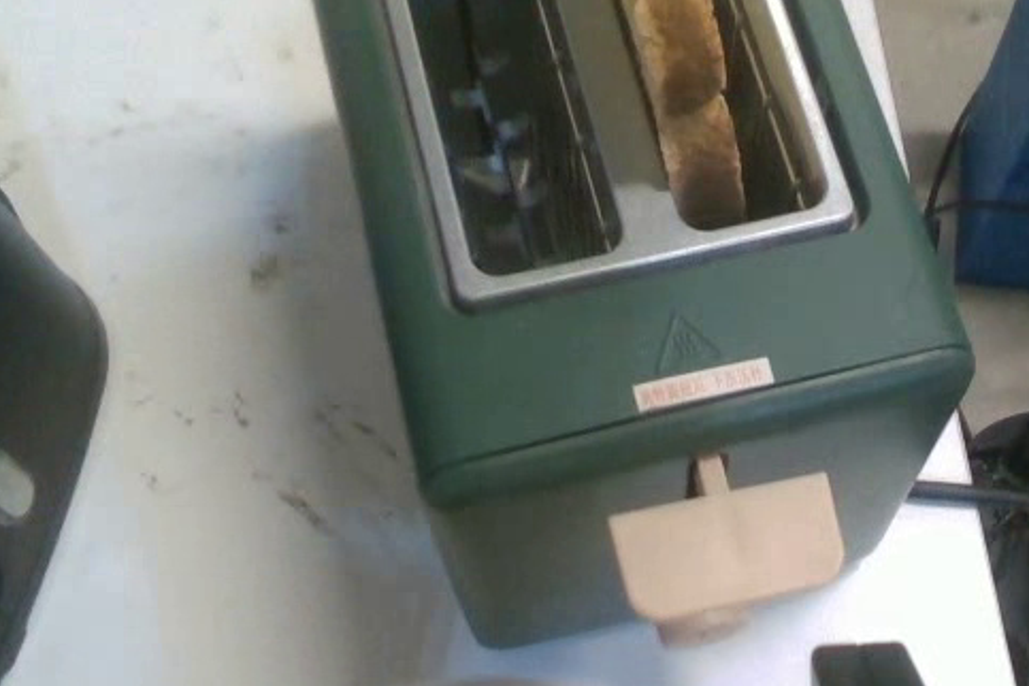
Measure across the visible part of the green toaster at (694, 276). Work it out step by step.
Physical size ≈ 12.2 cm
Edge pixels: (390, 342), (921, 227)
Size in pixels = √((921 − 390)² + (342 − 227)²) = 543 px
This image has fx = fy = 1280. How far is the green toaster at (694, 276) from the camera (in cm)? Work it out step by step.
Depth = focal length × physical size ÷ size in pixels = 1280 × 12.2 ÷ 543 = 28.8 cm
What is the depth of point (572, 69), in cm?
31.5
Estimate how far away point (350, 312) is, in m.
0.462
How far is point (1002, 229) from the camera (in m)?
1.011
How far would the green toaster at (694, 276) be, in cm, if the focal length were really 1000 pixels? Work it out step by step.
Depth = focal length × physical size ÷ size in pixels = 1000 × 12.2 ÷ 543 = 22.5 cm
